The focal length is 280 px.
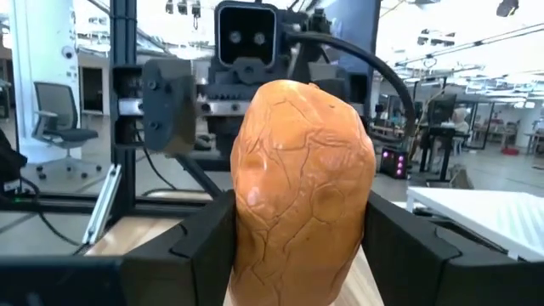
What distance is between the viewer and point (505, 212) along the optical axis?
0.354 metres

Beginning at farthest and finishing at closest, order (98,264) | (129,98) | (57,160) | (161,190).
(57,160), (161,190), (129,98), (98,264)

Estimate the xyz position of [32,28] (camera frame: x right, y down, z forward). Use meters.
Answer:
(-2.696, -1.420, 3.059)

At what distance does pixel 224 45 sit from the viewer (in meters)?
0.207

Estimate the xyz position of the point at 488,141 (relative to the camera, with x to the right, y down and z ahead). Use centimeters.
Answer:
(391.8, -25.3, 497.5)

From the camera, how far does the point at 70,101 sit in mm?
3133

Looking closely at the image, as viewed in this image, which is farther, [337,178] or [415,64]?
[415,64]

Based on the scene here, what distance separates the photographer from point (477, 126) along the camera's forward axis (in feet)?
16.190

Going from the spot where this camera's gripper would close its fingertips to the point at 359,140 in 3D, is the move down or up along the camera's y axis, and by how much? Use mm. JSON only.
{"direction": "up", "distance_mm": 23}

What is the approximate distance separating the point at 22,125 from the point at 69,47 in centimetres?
106.1

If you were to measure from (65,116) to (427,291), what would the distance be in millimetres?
3965

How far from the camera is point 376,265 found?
0.288 feet

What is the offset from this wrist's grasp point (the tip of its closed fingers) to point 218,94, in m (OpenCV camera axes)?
(-0.049, -0.061, 0.083)

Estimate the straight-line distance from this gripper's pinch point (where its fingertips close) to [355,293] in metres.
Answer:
0.339

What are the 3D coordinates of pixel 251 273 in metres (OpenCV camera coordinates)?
(-0.008, 0.040, 0.093)

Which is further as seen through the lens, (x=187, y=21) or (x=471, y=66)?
(x=471, y=66)

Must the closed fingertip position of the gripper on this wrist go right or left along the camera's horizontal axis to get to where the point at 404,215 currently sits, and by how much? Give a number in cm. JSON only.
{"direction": "right", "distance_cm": 2.8}

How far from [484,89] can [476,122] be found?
585mm

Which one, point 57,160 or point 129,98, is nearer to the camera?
point 129,98

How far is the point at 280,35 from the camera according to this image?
211 mm

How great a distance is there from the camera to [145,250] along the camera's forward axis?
0.198ft

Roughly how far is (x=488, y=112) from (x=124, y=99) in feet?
20.200

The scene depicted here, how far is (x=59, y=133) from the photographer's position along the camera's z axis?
3.069m

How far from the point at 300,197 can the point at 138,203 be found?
1.957 ft

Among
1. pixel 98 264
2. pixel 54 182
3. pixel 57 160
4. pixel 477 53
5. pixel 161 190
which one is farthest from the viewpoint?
pixel 477 53

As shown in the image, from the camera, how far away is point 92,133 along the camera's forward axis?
10.671ft

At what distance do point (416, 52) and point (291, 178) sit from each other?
560.5 centimetres
